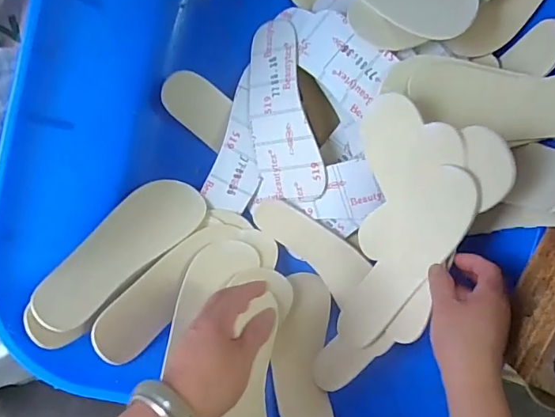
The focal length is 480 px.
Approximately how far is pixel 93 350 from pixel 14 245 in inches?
4.99

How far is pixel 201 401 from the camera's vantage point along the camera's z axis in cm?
35.1

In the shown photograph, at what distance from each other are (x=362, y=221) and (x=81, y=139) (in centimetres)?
32.2

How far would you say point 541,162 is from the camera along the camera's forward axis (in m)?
0.443

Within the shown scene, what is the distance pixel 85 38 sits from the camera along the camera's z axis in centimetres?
46.3

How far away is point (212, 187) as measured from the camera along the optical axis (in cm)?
58.6

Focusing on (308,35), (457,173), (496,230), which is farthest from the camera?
(308,35)

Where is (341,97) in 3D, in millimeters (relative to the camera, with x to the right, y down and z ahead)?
(73, -125, 534)

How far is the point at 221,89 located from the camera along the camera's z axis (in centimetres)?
56.8

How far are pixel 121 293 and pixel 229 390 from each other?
0.200m

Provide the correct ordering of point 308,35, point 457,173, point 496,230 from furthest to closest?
point 308,35 → point 496,230 → point 457,173

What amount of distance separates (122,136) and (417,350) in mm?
397

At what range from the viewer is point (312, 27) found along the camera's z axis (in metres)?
0.547

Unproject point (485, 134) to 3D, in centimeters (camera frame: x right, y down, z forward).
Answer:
(18.3, -6.5, 41.2)

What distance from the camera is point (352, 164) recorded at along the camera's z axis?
543 mm

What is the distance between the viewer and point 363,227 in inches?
22.13

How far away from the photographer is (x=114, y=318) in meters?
0.495

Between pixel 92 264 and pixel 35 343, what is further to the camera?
pixel 92 264

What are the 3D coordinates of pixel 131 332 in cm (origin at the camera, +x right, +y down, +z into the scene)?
(-15.2, 12.9, 50.2)

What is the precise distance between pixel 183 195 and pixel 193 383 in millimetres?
265

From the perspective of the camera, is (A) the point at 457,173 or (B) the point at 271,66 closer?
(A) the point at 457,173

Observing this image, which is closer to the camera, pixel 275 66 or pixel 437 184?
pixel 437 184

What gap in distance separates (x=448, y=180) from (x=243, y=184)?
24.5cm
